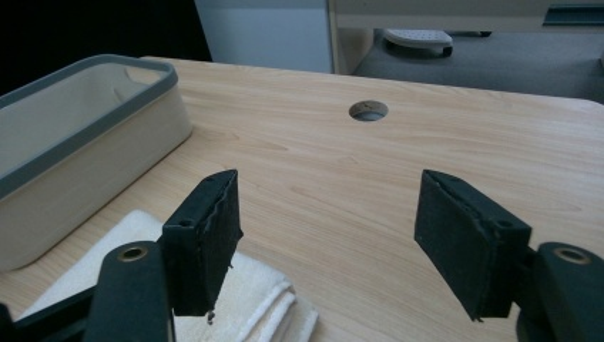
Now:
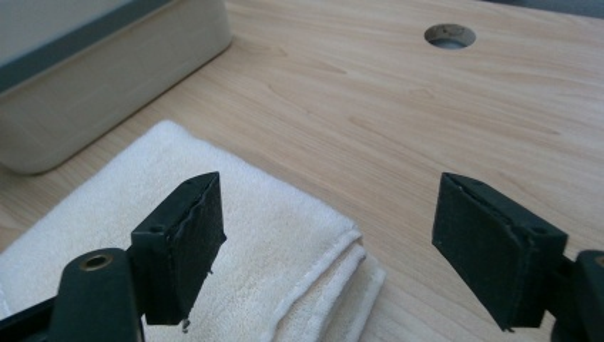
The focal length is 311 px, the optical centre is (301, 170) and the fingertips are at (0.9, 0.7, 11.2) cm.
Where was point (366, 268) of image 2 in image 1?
[301, 311]
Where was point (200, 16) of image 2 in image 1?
[163, 116]
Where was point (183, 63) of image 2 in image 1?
[150, 155]
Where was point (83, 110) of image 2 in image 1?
[62, 206]
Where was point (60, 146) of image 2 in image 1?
[41, 240]
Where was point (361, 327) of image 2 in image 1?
out of view
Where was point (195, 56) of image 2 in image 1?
[161, 147]
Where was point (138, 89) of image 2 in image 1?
[112, 181]
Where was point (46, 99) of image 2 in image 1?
[30, 201]
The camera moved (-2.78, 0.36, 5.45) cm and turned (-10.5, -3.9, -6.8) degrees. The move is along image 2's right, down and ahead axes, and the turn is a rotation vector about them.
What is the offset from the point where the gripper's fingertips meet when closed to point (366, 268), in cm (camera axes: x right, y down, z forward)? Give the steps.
Match in image 1: (301, 311)
Lens distortion: small
Corrected for the turn = (301, 311) rotated by (10.5, 3.9, 6.8) degrees = (309, 247)
Disparity in x = 309 - 366 = -57 px
Pixels from centre = 309 - 301 = 8 px
Depth = (focal length * move right - pixels from centre * move ahead) / disparity = (311 * (-2.78) - 8 * 5.45) / (-57) = (-864.58 - 43.6) / (-57) = -908.18 / (-57) = 15.9 cm
Right of the camera = (x - centre x) * depth / focal length = (366 - 301) * 15.9 / 311 = 3.3 cm
Down from the camera = (y - centre y) * depth / focal length = (268 - 170) * 15.9 / 311 = 5.0 cm
From the fingertips = (right, down, depth) - fingertips = (3.3, 5.0, 15.9) - (0.9, 0.7, 11.2) = (2.4, 4.3, 4.7) cm
Between the fingers? no
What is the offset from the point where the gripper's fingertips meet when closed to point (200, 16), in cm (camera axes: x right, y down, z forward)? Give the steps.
Match in image 1: (163, 116)
Lens distortion: small, but the point shifts too little to triangulate reliably
Depth: about 29.6 cm
Right of the camera: about -9.7 cm
Down from the camera: about -14.8 cm
From the fingertips = (right, down, depth) - fingertips = (-9.7, -14.8, 29.6) - (0.9, 0.7, 11.2) = (-10.6, -15.5, 18.4) cm
Between the fingers? no
